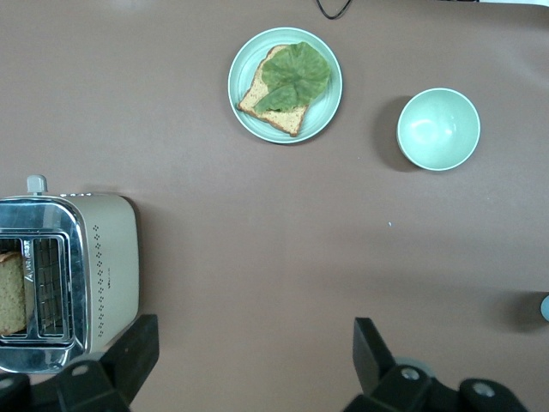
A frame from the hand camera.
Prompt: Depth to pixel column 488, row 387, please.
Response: 94mm or so.

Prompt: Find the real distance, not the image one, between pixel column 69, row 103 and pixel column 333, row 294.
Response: Around 606mm, point to point.

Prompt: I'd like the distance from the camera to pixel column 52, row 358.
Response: About 475mm from the camera.

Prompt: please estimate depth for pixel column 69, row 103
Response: The depth is 612mm.

